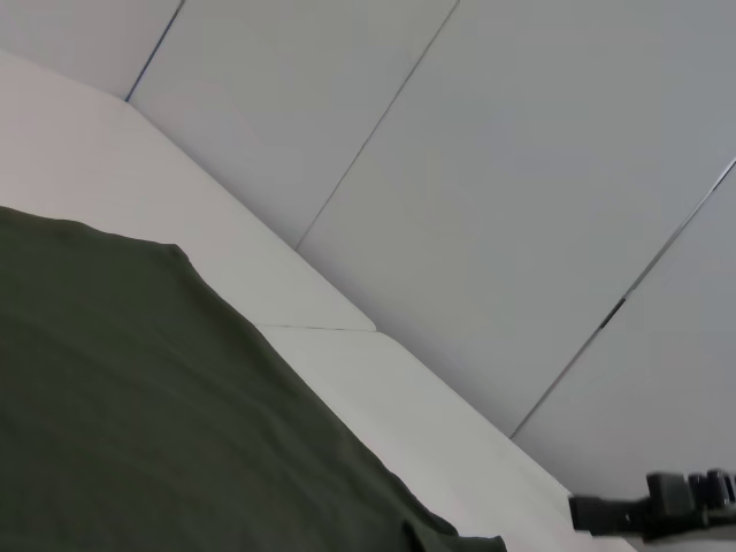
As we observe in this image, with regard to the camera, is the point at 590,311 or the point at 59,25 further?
the point at 59,25

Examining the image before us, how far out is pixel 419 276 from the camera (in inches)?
36.19

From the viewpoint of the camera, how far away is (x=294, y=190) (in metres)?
1.009

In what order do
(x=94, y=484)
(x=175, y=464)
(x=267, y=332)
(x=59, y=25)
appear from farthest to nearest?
1. (x=59, y=25)
2. (x=267, y=332)
3. (x=175, y=464)
4. (x=94, y=484)

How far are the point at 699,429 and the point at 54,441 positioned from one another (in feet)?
2.200

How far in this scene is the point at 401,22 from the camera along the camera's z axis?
0.946 metres

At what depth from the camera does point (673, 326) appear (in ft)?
2.569

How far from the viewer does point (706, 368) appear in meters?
0.766

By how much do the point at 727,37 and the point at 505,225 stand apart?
0.313m

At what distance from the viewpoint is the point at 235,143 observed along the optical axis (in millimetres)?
1055

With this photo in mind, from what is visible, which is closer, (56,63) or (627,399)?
(627,399)

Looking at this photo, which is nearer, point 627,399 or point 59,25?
point 627,399

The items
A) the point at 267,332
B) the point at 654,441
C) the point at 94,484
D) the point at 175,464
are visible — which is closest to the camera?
the point at 94,484

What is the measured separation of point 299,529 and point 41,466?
148 millimetres

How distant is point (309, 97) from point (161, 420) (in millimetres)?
681

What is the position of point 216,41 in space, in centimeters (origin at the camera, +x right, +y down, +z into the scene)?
(-21.9, -36.4, 107.3)

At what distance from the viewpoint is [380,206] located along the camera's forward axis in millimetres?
949

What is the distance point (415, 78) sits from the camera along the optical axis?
0.934 meters

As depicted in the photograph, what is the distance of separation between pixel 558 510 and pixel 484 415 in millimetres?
182

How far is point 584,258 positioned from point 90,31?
2.486 ft

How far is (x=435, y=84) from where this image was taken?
36.31 inches

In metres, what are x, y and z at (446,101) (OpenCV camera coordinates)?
(0.112, -0.233, 0.914)

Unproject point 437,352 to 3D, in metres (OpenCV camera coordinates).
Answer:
(0.099, 0.093, 0.903)
